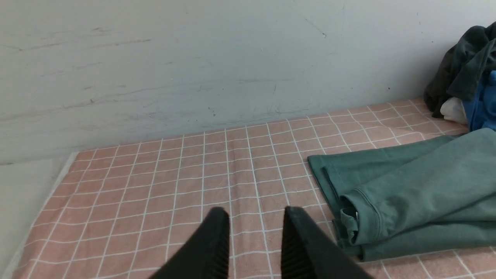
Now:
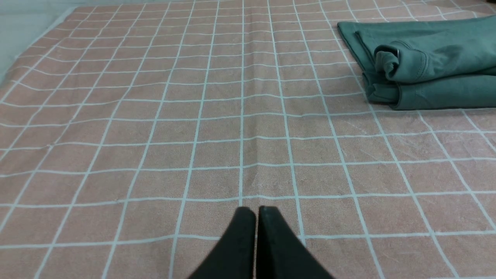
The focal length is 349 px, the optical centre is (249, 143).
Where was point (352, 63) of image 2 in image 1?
[323, 205]
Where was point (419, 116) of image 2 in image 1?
[382, 266]
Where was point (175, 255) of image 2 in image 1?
out of view
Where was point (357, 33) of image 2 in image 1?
[324, 169]
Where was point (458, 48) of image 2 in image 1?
[405, 204]
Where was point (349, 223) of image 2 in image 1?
out of view
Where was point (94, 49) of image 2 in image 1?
[100, 206]
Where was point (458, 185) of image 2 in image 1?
out of view
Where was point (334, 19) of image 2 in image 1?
[304, 150]
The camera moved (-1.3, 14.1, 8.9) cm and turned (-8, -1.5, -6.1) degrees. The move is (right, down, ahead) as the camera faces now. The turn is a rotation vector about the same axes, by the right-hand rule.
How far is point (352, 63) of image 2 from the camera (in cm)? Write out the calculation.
Same point in image 1: (323, 205)
Lens distortion: small
Without the rotation = (323, 205) rotated by (8, 1.5, 6.1) degrees = (327, 164)
Shift in y = 164 - 63 = 101 px
Pixels from centre = 164 - 143 = 21 px
Depth = (focal length * move down - pixels from centre * move ahead) / shift = (349 * 14.1 - 21 * 8.9) / 101 = (4920.9 - 186.9) / 101 = 4734 / 101 = 46.9 cm
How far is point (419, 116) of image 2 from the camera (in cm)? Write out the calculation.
Same point in image 1: (382, 266)
Lens distortion: small
Without the rotation = (382, 266) rotated by (8, 1.5, 6.1) degrees = (376, 228)
Shift in y = 228 - 116 = 112 px
Pixels from centre = 228 - 143 = 85 px
Depth = (focal length * move down - pixels from centre * move ahead) / shift = (349 * 14.1 - 85 * 8.9) / 112 = (4920.9 - 756.5) / 112 = 4164.4 / 112 = 37.2 cm
